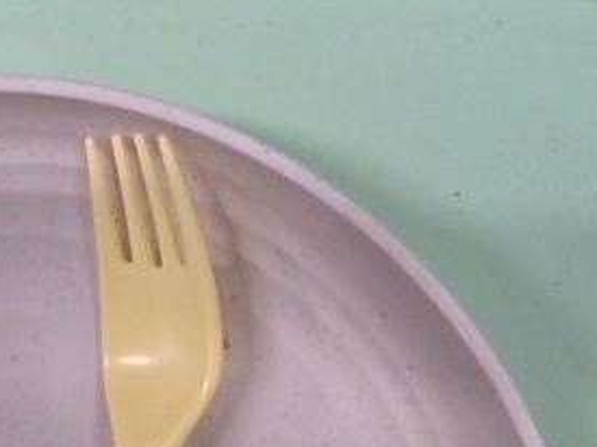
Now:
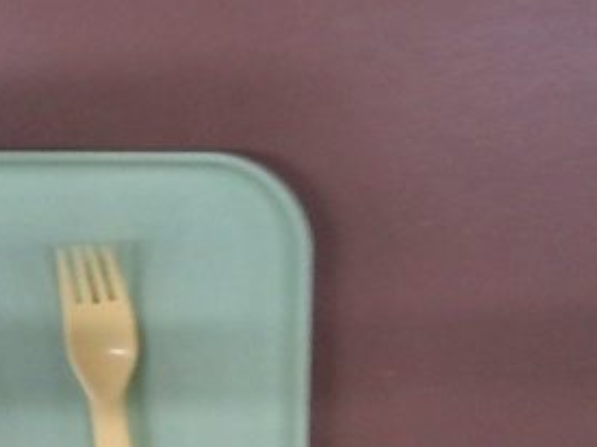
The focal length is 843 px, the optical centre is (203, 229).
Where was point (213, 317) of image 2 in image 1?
out of view
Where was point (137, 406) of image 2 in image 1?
out of view
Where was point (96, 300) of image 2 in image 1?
out of view
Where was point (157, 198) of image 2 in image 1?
out of view
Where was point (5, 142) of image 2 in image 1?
out of view
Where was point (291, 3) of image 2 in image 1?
out of view
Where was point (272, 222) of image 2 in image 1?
out of view
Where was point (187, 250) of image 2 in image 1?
out of view
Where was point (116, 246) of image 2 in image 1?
out of view
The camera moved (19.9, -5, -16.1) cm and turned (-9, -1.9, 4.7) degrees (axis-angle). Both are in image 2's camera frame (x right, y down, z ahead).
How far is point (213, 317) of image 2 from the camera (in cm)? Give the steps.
Match in image 1: out of view, so can't triangulate
Estimated depth ≈ 29.7 cm
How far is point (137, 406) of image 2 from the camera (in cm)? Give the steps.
Match in image 1: out of view, so can't triangulate
Estimated depth ≈ 30.7 cm
